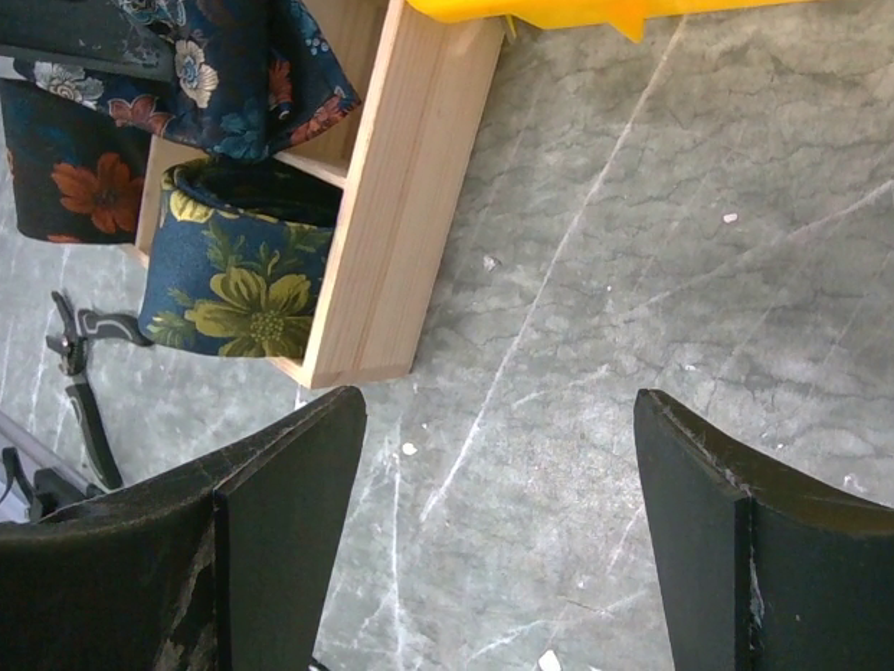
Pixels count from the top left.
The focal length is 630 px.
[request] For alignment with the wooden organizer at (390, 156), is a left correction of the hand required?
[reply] yes
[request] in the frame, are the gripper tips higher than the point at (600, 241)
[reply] no
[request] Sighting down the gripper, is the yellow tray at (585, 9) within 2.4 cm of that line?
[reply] no
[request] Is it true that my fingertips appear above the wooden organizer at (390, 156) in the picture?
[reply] no
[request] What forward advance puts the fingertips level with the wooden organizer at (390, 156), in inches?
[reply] 4.5
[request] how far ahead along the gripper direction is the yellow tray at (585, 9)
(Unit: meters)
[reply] 0.125
